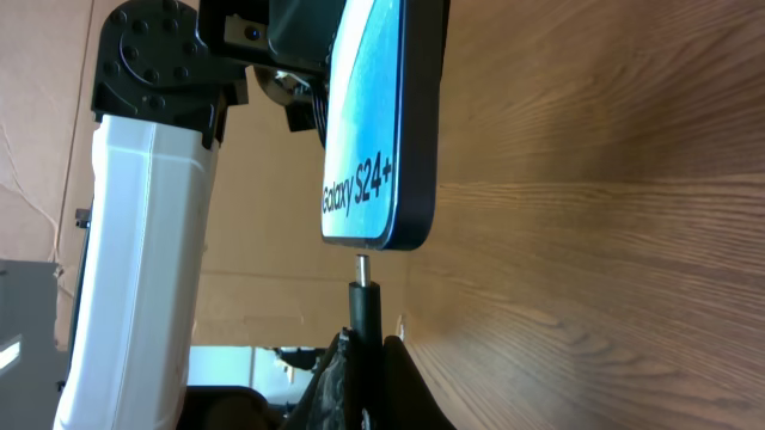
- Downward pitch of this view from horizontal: 18°
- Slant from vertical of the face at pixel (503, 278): 90°
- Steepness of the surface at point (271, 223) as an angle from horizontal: 89°
